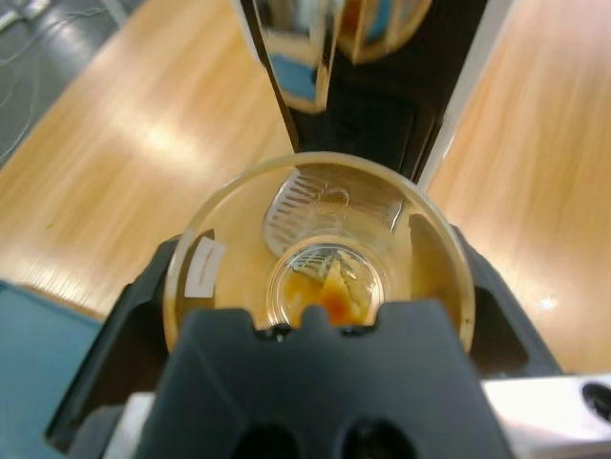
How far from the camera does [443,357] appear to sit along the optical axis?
0.161ft

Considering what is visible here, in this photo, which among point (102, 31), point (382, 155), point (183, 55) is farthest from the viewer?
point (102, 31)

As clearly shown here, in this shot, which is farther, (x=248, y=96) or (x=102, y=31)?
(x=102, y=31)

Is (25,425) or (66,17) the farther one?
(66,17)

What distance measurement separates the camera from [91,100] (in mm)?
313

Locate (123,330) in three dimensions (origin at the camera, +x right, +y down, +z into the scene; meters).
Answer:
(-0.048, 0.021, 0.072)

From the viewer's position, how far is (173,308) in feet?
0.277

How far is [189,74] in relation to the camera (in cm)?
30.5

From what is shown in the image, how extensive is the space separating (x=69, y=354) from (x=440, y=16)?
313 mm

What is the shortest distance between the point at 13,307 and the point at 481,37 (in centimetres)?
37.2

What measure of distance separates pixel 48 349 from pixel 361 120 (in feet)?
0.968

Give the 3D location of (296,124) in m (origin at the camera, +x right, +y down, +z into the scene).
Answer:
(-0.009, -0.074, 0.171)

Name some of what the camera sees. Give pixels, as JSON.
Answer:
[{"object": "small clear glass tumbler", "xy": [315, 258]}, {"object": "coffee", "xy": [330, 298]}]

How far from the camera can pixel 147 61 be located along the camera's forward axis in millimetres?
320

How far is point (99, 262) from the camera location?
0.813 feet

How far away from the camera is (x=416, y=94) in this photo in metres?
0.116

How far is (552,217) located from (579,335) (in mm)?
84

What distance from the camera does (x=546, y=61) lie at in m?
0.251
